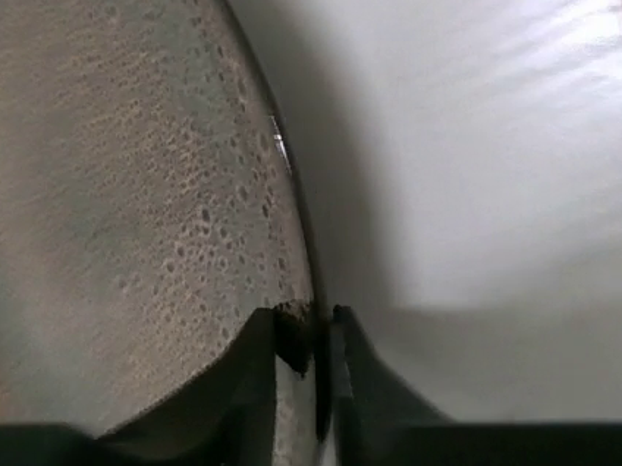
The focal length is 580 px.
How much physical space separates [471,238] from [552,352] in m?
0.031

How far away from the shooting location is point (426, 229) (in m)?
0.139

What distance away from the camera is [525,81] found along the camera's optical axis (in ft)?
0.385

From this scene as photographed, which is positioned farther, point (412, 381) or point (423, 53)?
point (412, 381)

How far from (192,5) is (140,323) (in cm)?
10.3

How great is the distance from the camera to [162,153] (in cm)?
17.5

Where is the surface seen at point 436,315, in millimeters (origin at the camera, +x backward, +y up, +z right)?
(-142, -21, 31)

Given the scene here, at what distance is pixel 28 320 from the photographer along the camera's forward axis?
24.0 cm

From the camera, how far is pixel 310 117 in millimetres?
152

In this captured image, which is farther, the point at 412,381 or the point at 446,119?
the point at 412,381

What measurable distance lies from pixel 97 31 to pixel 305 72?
0.247 ft

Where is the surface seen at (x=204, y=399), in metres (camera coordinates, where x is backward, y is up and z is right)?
(-0.087, -0.025, -0.016)

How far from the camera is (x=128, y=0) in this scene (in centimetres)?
17.0

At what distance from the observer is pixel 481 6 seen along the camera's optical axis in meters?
0.119

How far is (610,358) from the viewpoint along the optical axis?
0.119m

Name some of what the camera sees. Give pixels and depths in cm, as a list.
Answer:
- plate [78,182]: 20.4 cm

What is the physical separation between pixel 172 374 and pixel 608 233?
13.9 cm

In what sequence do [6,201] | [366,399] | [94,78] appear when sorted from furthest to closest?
[6,201], [94,78], [366,399]
